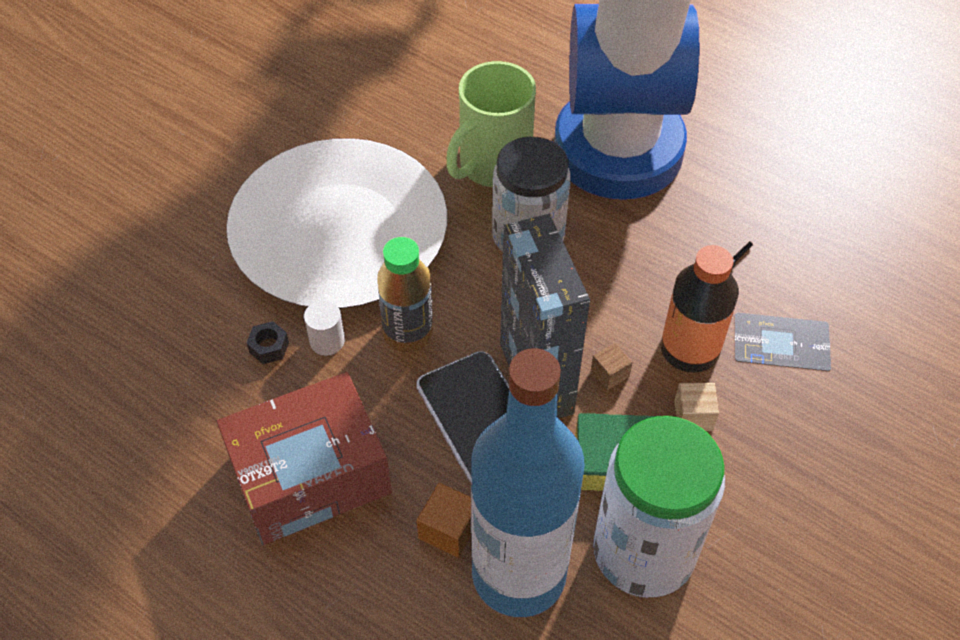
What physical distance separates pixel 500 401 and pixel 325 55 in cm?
48.7

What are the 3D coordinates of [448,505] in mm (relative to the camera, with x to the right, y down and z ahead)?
(-25, 148, 919)

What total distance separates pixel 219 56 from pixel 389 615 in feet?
2.210

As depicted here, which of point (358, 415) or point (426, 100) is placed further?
point (426, 100)

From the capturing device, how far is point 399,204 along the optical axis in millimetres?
1141

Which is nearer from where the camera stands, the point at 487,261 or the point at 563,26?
the point at 487,261

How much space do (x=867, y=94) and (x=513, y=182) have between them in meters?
0.459

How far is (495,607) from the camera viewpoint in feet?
2.963

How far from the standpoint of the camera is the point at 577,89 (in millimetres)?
1052

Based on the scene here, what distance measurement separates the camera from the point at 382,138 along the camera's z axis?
120.1 cm

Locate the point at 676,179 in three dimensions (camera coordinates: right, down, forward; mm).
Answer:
(199, -142, 1170)

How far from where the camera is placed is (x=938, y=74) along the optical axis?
4.129 feet

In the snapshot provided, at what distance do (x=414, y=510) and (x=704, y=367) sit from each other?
29.0 centimetres

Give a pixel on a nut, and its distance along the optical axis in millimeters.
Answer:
(265, 334), 1049 millimeters

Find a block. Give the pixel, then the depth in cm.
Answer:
(697, 404), 98.2 cm

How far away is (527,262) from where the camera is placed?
0.891 metres

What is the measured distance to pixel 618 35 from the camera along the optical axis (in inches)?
39.32

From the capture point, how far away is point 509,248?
3.002 ft

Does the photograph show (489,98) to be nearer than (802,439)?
No
